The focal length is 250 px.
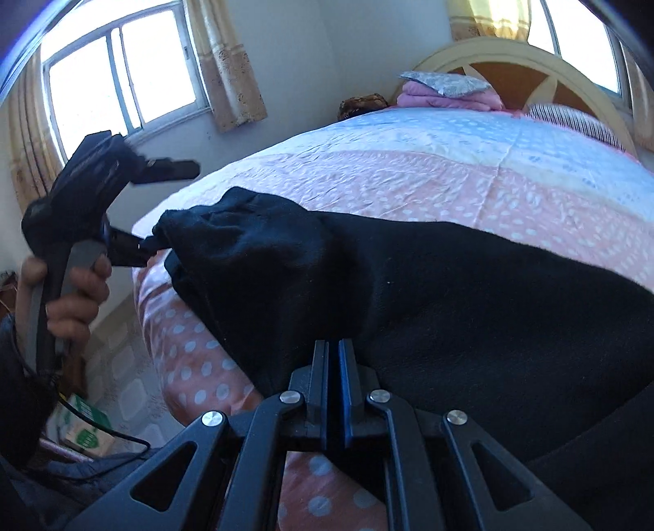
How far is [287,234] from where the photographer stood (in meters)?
0.17

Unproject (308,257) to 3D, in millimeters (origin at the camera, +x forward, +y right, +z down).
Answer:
(147, -12, -13)

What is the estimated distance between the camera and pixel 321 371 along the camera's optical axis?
8.9cm

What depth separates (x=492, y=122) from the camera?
61.9cm

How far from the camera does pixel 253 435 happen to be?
5.5cm

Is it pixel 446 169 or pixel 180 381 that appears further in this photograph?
pixel 446 169

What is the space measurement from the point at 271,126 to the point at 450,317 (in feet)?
5.86

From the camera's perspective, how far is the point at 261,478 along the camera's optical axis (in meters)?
0.04

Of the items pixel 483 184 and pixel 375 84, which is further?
pixel 375 84

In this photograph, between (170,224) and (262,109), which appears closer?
(170,224)

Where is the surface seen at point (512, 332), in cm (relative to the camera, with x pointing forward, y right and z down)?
(9.4, 8.6, 2.5)

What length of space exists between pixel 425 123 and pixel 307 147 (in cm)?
39.2

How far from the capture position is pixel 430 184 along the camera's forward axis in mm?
270

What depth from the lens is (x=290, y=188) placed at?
344 millimetres

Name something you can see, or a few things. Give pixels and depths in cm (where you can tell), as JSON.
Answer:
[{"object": "black pants", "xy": [450, 294], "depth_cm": 11.4}, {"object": "bed", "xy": [409, 172], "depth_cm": 31.1}, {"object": "arched headboard", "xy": [531, 61]}]

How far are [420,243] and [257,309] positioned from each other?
10.1 centimetres

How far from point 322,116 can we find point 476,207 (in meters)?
1.91

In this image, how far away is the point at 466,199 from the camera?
8.75 inches
